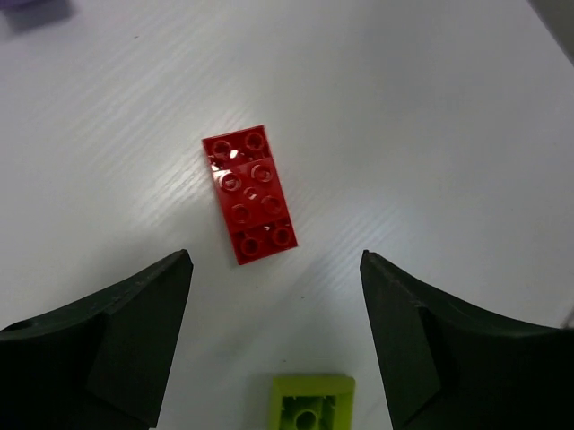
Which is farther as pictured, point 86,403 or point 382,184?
point 382,184

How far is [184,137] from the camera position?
181 mm

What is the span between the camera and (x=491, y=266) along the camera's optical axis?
22.9 cm

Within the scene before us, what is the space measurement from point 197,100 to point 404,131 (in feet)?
0.40

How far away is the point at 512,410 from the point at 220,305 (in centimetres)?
15.0

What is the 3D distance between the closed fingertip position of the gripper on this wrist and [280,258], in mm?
45

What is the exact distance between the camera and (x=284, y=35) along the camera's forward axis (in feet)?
0.64

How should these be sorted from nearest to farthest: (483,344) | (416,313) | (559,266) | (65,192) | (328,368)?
(483,344)
(416,313)
(65,192)
(328,368)
(559,266)

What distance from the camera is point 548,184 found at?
241 mm

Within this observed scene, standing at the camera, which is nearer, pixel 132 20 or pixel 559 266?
pixel 132 20

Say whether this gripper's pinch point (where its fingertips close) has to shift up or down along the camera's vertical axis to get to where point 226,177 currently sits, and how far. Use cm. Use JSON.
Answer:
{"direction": "up", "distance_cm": 3.6}

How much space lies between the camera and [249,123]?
0.19m

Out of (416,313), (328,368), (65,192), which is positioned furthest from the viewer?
(328,368)

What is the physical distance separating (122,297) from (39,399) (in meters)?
0.03

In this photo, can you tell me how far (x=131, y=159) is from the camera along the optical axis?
17.4cm

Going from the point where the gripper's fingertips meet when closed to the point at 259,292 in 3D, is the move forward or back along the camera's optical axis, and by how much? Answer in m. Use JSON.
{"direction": "forward", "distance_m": 0.042}

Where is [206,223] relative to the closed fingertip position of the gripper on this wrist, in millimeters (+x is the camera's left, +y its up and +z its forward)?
(37, 14, 34)

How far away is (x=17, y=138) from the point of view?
0.16 meters

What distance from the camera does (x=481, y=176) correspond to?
22.7 cm

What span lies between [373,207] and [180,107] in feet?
0.39

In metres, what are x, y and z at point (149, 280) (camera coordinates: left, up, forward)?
(0.044, -0.020, 0.109)

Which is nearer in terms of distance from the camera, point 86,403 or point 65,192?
point 86,403

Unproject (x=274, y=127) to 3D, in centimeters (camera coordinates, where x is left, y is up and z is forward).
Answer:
(0.8, 4.8, 19.2)

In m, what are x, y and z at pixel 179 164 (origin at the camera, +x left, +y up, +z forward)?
(0.057, 0.026, 0.180)

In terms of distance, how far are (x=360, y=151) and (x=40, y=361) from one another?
0.18 metres

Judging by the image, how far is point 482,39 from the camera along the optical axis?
0.23 m

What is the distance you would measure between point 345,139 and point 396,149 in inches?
1.32
